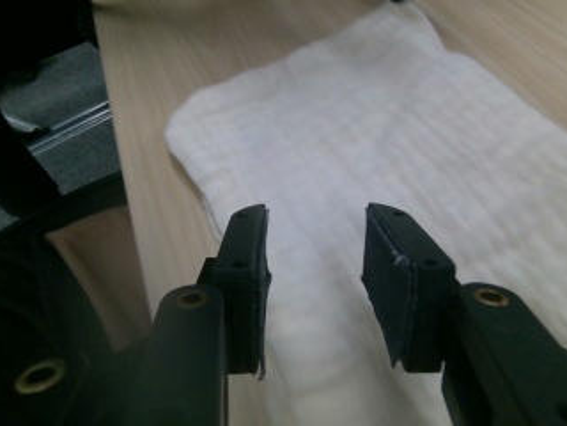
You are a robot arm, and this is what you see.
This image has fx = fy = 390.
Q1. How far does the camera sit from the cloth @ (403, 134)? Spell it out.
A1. seven inches

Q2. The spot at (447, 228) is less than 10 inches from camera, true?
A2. yes

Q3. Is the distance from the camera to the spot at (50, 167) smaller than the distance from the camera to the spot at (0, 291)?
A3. no

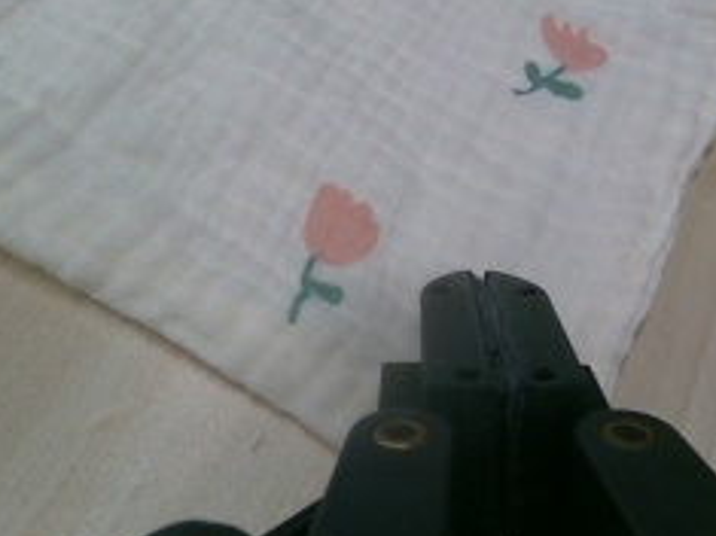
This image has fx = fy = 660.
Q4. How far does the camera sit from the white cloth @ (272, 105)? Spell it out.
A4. five inches

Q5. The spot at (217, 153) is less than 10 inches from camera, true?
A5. yes

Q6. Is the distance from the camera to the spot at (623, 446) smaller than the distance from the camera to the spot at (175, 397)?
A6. yes

